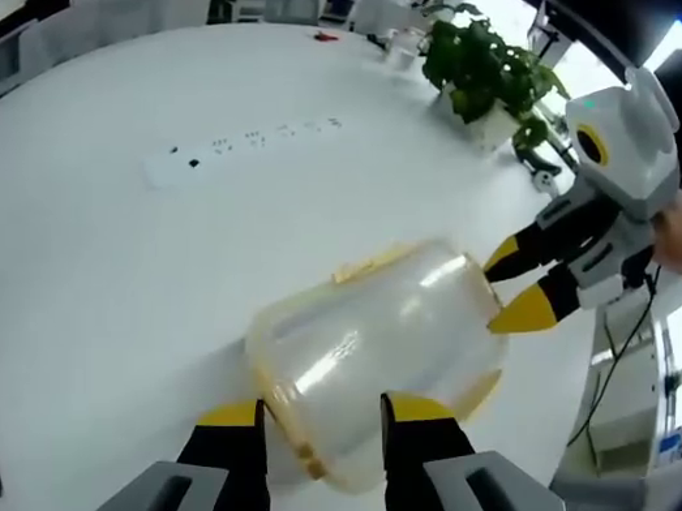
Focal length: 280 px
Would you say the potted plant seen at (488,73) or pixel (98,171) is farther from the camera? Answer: the potted plant seen at (488,73)
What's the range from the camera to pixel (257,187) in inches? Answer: about 10.0 inches
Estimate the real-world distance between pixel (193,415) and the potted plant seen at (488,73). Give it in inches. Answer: about 24.8 inches
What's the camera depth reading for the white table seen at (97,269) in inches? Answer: about 6.2 inches
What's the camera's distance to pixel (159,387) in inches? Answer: about 5.5 inches
